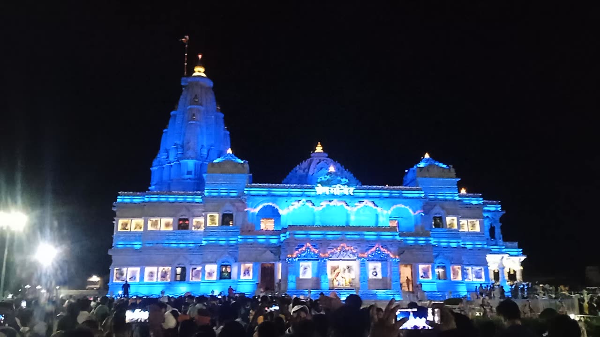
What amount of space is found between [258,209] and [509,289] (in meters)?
27.2

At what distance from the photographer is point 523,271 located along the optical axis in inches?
2749

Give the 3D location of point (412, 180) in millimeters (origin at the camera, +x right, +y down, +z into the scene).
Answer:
(12750, 1357, 56688)

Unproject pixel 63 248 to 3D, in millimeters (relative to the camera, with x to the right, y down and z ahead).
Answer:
(-32246, 10962, 68062)

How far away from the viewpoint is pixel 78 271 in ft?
224

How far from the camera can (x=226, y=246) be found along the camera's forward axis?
166 feet

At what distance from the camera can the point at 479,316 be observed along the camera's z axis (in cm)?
2141

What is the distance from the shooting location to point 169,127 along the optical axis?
62750mm

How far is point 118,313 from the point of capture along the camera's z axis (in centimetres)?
998

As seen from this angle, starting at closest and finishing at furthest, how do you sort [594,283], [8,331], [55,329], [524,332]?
[524,332] → [8,331] → [55,329] → [594,283]

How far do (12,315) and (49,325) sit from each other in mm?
967

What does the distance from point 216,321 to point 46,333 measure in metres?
4.39

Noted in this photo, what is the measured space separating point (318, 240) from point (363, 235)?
448 cm

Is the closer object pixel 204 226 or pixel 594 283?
pixel 204 226

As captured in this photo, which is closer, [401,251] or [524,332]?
[524,332]

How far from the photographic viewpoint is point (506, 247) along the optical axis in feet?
184

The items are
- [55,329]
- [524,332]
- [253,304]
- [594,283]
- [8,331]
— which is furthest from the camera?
[594,283]

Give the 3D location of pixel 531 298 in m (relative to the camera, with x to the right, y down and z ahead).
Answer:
(16.09, 9.05, 34.72)

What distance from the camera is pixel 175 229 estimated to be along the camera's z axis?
2037 inches

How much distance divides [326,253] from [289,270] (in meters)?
3.80

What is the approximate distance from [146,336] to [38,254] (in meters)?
55.9

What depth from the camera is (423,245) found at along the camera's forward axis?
51.4 meters

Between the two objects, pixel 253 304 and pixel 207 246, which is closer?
pixel 253 304
